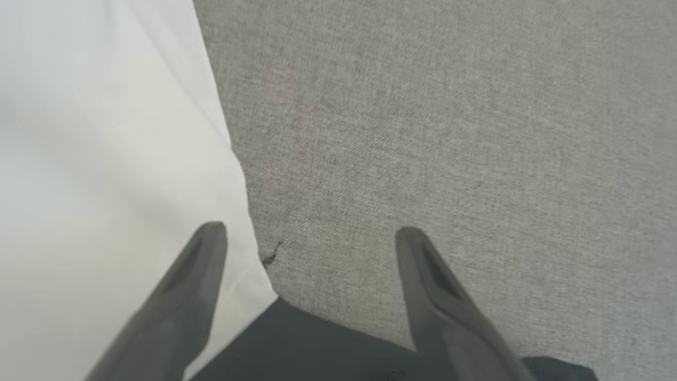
1. The spot at pixel (323, 175) or the spot at pixel (534, 123): which one is nearer the camera?
the spot at pixel (323, 175)
2. what is distance of the spot at pixel (515, 217) to the camera
18.4cm
3. Distance between the spot at pixel (31, 230) and the spot at pixel (27, 166) please
2.0cm
